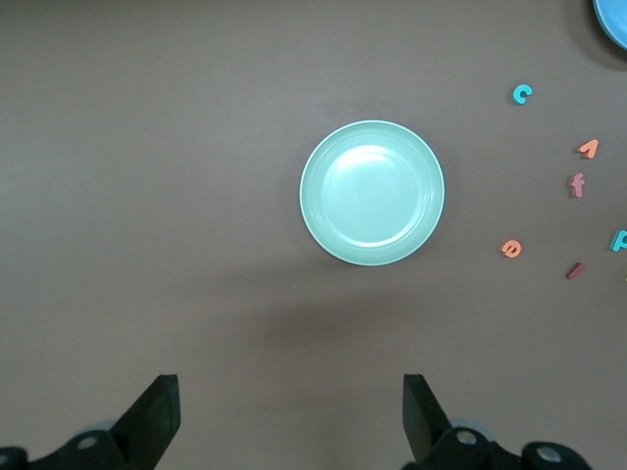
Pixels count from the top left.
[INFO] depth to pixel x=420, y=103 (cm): 52.3
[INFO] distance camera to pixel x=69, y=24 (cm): 51.3
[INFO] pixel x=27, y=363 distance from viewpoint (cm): 58.8
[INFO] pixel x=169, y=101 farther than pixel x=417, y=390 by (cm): 39.3
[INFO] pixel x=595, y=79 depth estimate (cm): 51.5
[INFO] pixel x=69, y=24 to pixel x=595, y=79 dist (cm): 72.2
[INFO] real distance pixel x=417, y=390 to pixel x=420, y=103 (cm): 47.1
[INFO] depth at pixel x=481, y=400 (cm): 58.8
